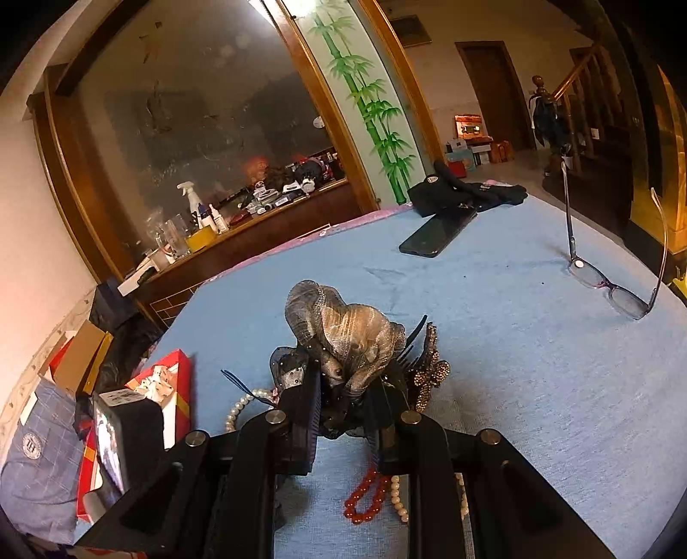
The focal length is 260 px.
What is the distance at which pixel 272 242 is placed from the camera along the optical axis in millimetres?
808

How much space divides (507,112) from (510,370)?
4700 mm

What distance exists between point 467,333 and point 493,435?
0.649ft

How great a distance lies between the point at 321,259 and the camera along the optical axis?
516mm

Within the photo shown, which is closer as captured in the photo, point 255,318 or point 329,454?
point 329,454

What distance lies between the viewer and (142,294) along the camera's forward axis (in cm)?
103.1

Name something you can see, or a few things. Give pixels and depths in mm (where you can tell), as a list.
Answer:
- cluttered wooden counter (258, 215): 788 mm
- phone (438, 237): 402 mm
- brown gauze scrunchie (344, 331): 106 mm
- black cloth (468, 189): 445 mm
- rhinestone hair comb (430, 370)

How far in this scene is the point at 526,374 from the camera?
175 millimetres

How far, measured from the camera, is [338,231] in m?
0.605

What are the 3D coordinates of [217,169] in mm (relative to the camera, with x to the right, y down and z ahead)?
(-456, -484, 840)

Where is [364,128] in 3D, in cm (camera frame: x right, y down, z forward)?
(8.5, -55.3, 73.6)

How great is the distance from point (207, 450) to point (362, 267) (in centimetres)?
39.0

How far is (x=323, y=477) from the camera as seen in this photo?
17.8 centimetres

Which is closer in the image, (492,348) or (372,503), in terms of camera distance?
(372,503)

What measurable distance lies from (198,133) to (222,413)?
973mm

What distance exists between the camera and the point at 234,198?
0.904m

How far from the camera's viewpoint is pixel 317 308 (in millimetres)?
112

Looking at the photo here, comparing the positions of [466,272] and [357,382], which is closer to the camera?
[357,382]
